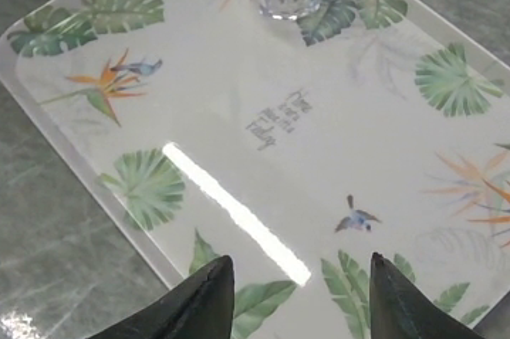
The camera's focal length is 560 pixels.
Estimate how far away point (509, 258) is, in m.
0.39
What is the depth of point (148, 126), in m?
0.45
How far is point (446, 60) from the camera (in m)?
0.46
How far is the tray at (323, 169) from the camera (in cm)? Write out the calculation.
Physical span ≈ 31.0 cm
Opposite edges: (152, 266), (421, 1)
Span in the image = √((421 − 152)² + (266 − 1)²) = 378 px
Depth = focal length × physical span ÷ span in the image = 560 × 31.0 ÷ 378 = 45.9 cm
